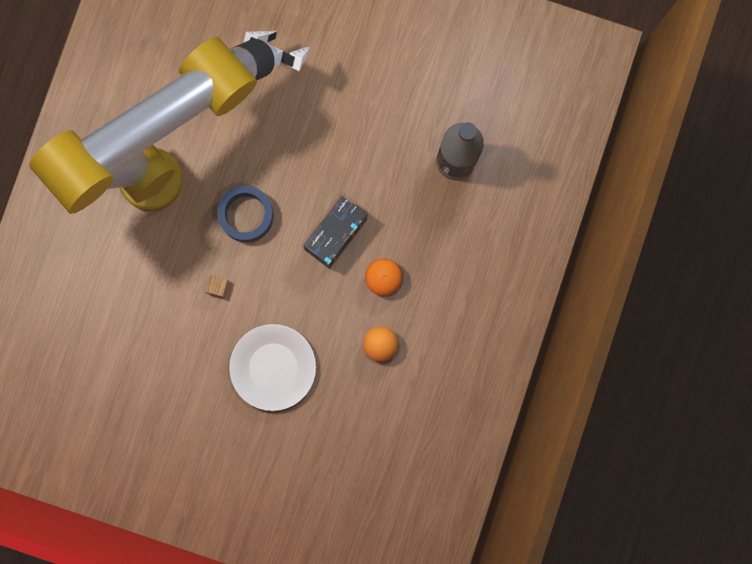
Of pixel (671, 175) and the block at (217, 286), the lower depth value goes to the block at (217, 286).
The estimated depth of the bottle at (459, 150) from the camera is 2.44m.
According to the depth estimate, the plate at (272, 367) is 2.63m from the camera.
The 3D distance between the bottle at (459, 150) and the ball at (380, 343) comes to 0.40m.
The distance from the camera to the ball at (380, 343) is 2.57m.
